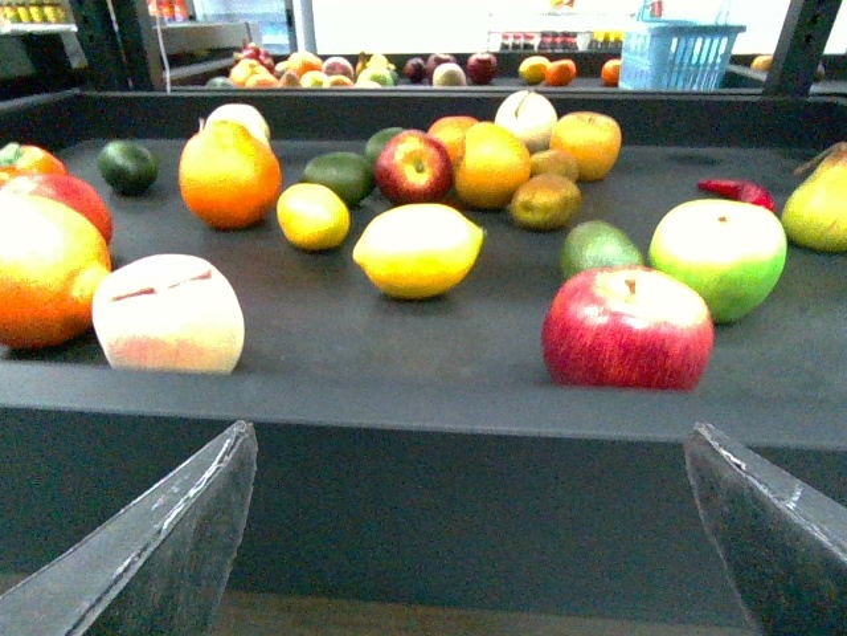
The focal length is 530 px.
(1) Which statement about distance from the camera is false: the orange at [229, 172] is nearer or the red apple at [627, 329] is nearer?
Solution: The orange is nearer
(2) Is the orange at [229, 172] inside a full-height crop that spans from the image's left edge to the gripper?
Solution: Yes
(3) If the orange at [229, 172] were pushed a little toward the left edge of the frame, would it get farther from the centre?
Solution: Yes
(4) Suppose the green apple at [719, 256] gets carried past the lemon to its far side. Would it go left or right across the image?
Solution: Left
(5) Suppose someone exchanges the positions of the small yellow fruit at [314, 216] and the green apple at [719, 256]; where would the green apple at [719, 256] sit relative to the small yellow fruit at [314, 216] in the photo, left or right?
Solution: Left
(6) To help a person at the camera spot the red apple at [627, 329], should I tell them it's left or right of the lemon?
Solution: Right
